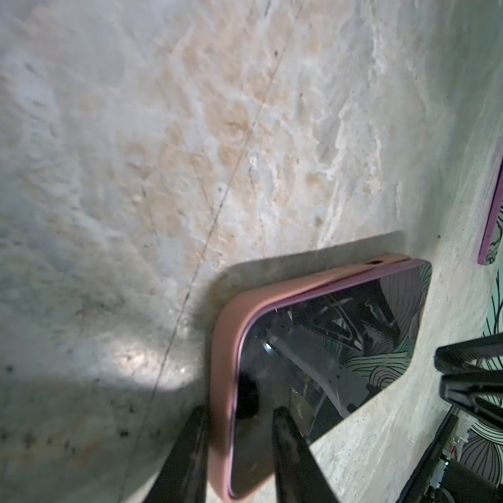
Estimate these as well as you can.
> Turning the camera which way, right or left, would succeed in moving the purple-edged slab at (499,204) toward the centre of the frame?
right
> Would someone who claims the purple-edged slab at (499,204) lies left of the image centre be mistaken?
yes
